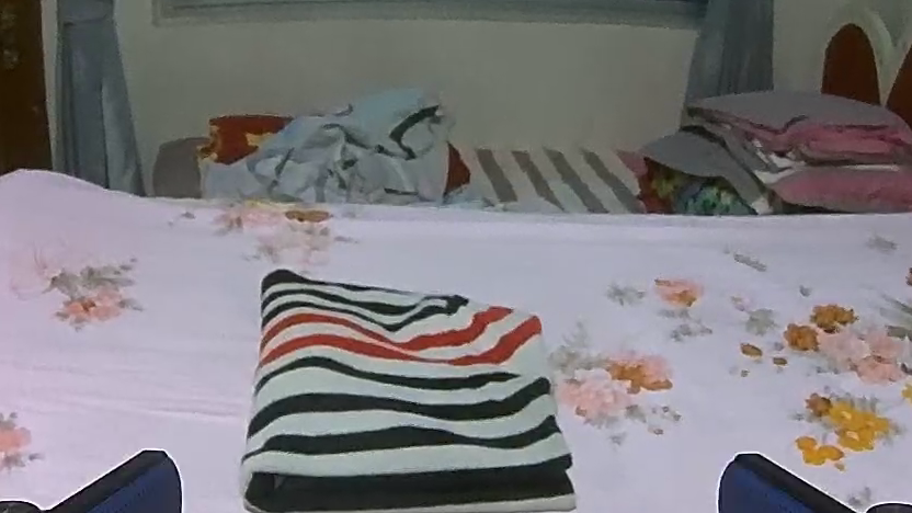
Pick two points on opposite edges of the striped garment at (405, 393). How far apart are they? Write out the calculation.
Real size ≈ 23.3 cm
Opposite edges: (252, 393), (553, 393)
Apparent size = 553 - 252 = 301 px
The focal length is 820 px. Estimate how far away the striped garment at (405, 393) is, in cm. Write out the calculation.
Distance = focal length * real size / apparent size = 820 * 23.3 / 301 = 63.5 cm
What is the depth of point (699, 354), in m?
0.721
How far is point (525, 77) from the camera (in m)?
2.306
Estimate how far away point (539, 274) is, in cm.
86.8
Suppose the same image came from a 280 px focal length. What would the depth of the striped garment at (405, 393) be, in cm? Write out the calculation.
Distance = focal length * real size / apparent size = 280 * 23.3 / 301 = 21.7 cm
